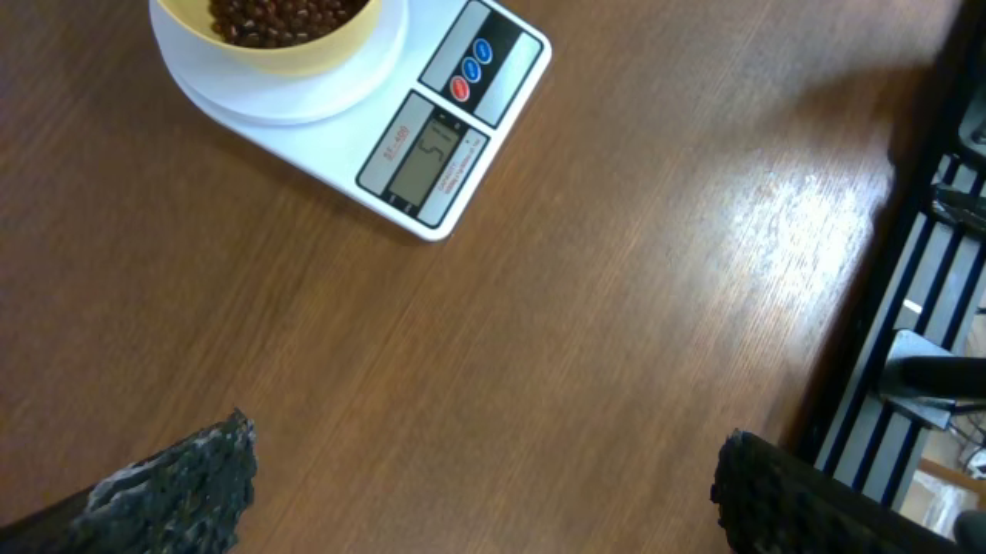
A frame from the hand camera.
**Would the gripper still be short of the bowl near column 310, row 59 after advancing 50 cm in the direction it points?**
No.

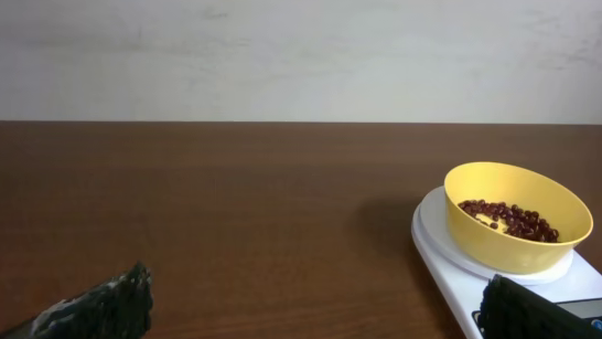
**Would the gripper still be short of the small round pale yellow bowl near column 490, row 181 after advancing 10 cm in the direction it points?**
Yes.

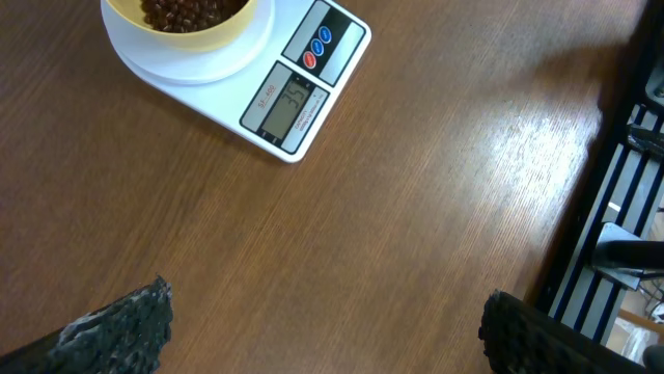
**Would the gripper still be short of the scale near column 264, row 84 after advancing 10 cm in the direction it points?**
Yes.

